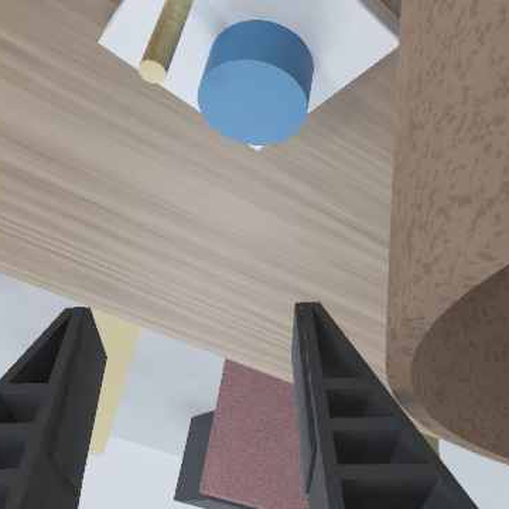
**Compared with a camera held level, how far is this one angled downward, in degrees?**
31

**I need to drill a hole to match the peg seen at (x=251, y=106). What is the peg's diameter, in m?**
0.03

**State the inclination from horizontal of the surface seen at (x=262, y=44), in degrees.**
90

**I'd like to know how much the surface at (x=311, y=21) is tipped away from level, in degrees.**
0

